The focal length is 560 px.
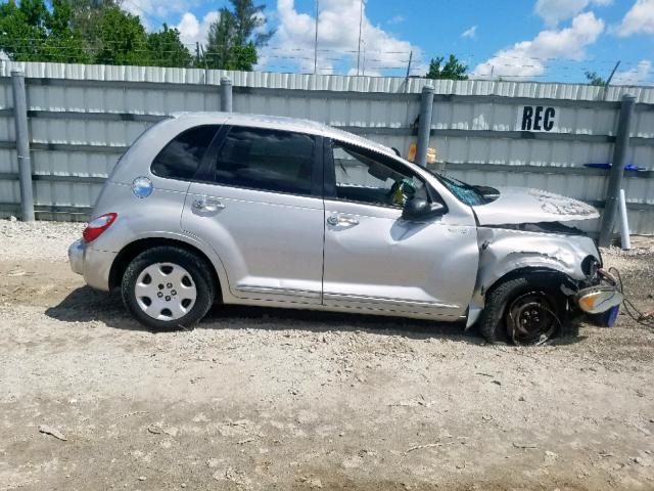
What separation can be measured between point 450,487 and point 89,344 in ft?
9.80

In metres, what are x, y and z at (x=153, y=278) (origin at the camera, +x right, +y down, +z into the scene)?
(-1.42, 0.27, 4.58)

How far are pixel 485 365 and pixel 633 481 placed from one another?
1.38 meters

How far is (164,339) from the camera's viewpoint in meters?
4.55

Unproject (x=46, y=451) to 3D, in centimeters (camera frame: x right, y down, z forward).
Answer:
(-154, 113, 308)

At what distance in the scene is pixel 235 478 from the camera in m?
2.92

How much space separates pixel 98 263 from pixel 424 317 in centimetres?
272

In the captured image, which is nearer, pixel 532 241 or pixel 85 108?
pixel 532 241

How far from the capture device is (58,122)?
350 inches

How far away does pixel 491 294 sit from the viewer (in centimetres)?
456

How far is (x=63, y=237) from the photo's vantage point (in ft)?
27.1

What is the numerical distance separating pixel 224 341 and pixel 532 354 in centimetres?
250

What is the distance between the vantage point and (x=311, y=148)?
4.65 metres

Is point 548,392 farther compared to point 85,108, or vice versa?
point 85,108

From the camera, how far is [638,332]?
5098 millimetres

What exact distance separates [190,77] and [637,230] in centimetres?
744

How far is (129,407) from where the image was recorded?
3547mm

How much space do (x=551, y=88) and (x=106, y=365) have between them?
7497mm

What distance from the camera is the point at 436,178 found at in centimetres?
473

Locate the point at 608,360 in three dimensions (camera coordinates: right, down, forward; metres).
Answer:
(2.27, 0.93, 4.51)

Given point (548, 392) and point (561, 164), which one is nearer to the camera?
point (548, 392)
